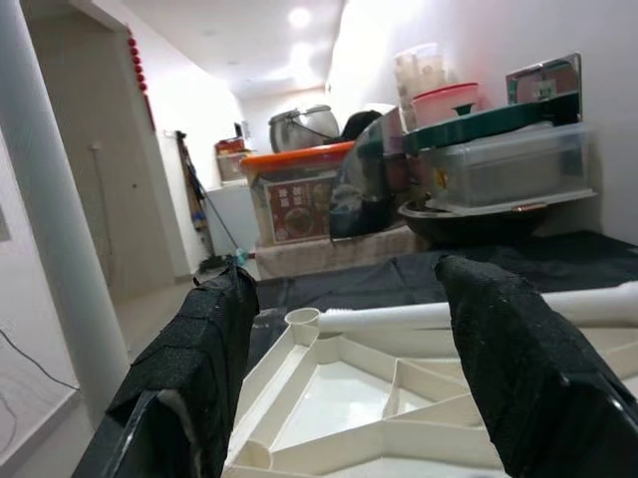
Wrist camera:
How much deeper does the point at (x=266, y=174) sit in the image than the point at (x=296, y=370) (meters)? Reply in plain English.
It's 0.683 meters deeper.
How much deeper does the point at (x=512, y=121) sit in the image than the point at (x=501, y=455) (meters)? Reply in plain English.
It's 0.727 meters deeper.
How much deeper does the point at (x=518, y=143) sit in the image than the point at (x=249, y=447) (meters)? Reply in plain English.
It's 0.435 meters deeper.
Given 0.2 meters, is the point at (x=394, y=370) nearer the camera than that? Answer yes or no.
no
dist the point at (x=512, y=121) to the point at (x=296, y=370) (meters)? Reply in plain English.
roughly 0.655 meters
Measure the point at (x=394, y=370) to the point at (x=249, y=447), straight line. Report lengths in meters. Reply in plain English.
It's about 0.163 meters.
